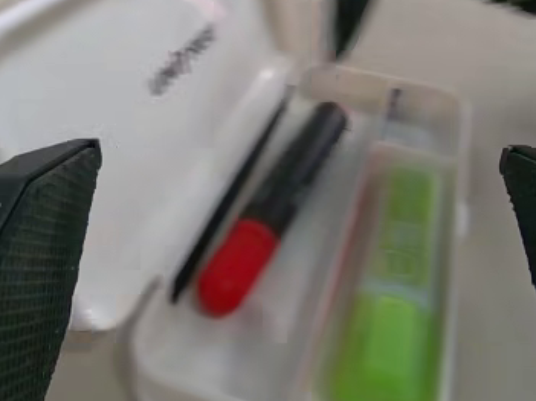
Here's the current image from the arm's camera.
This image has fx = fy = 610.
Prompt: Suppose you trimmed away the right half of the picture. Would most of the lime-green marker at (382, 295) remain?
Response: No.

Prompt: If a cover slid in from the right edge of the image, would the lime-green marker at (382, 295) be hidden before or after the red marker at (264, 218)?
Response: Before.

